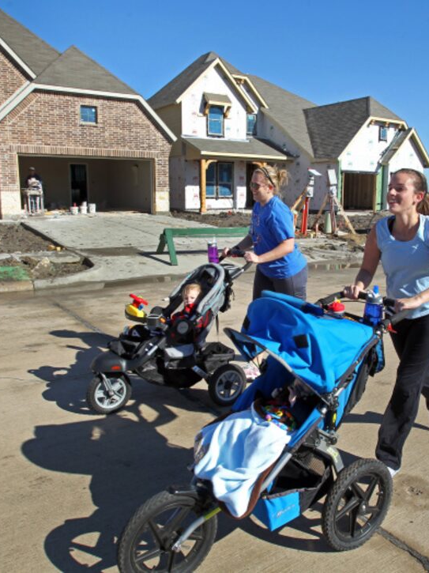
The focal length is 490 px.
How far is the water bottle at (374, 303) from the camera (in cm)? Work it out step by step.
Edges: (376, 285), (372, 325)
Real size ≈ 22.2 cm
Size in pixels = sqrt((376 - 372)^2 + (325 - 285)^2) = 40 px
Depth = focal length * real size / size in pixels = 490 * 22.2 / 40 = 271.9 cm
